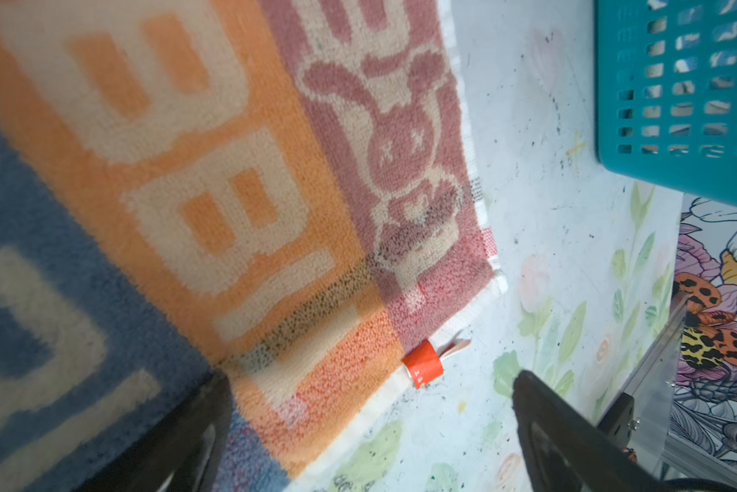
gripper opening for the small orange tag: 16 millimetres.
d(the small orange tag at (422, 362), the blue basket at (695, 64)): 198 millimetres.
